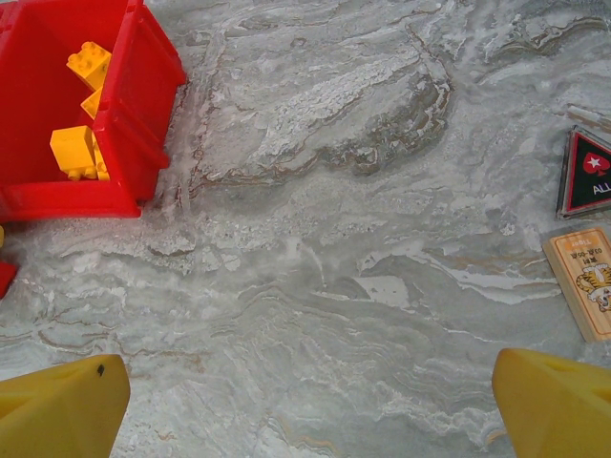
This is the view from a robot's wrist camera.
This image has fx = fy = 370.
closer to camera (the point at [59, 417] vs the point at [189, 125]): the point at [59, 417]
closer to camera (the point at [452, 427] vs the point at [131, 362]): the point at [452, 427]
closer to camera (the point at [503, 19] vs the point at [422, 304]): the point at [422, 304]
range to the point at [207, 66]: 14 inches
dist the point at [503, 19] to the point at [207, 66]: 10 inches
